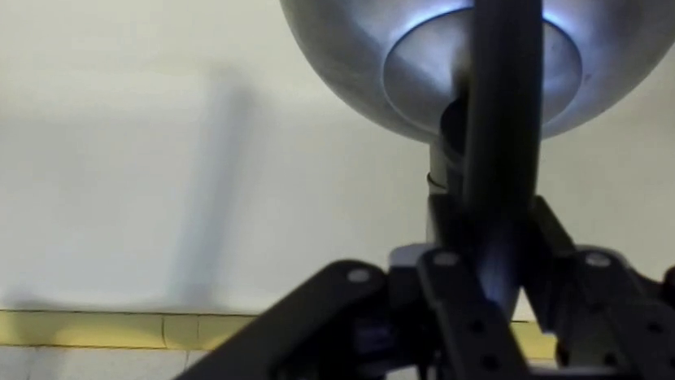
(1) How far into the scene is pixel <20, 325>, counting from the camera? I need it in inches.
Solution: It's about 17.3 in away.
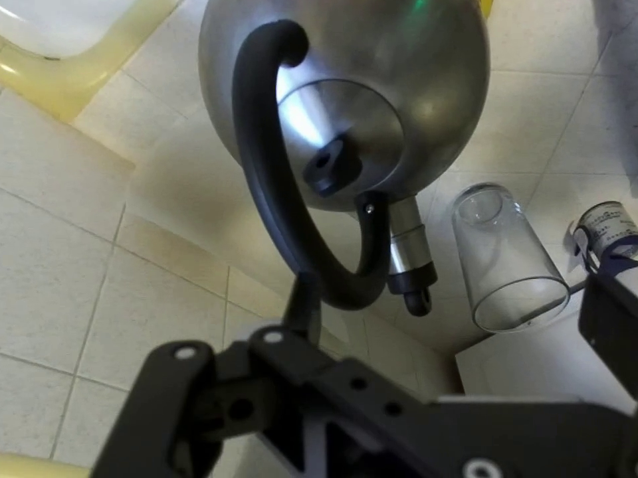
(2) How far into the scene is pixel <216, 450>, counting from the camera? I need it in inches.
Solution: It's about 4.5 in away.
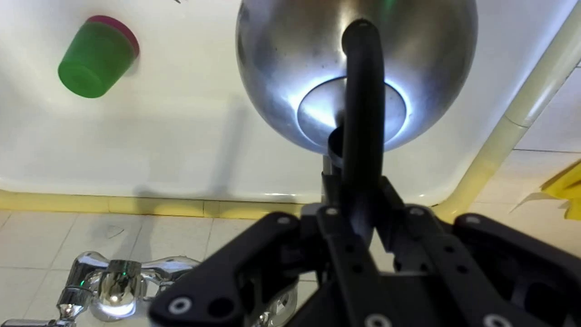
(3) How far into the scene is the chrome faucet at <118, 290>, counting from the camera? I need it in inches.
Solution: It's about 13.8 in away.
